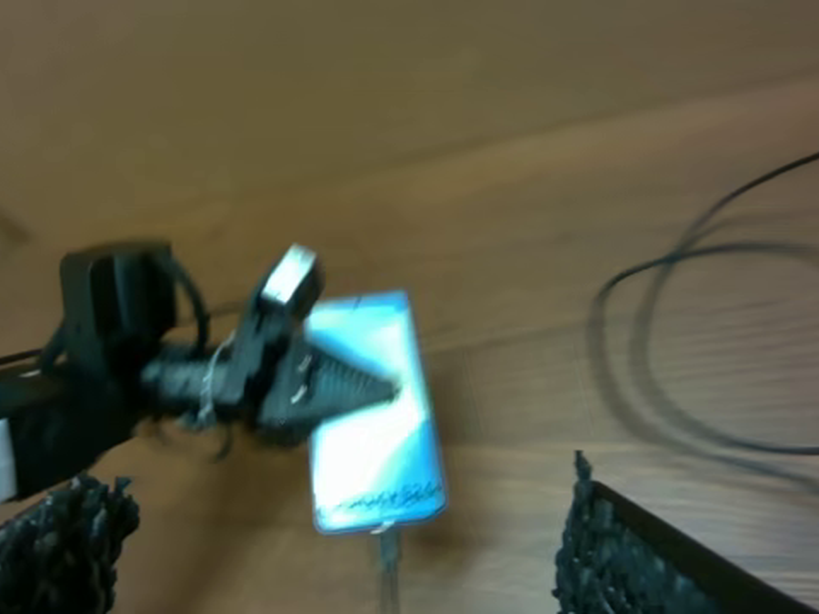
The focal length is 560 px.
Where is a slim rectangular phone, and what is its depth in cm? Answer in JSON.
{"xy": [377, 474], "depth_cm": 34.0}
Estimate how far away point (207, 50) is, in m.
0.629
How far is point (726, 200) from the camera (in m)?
0.496
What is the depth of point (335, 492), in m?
0.339
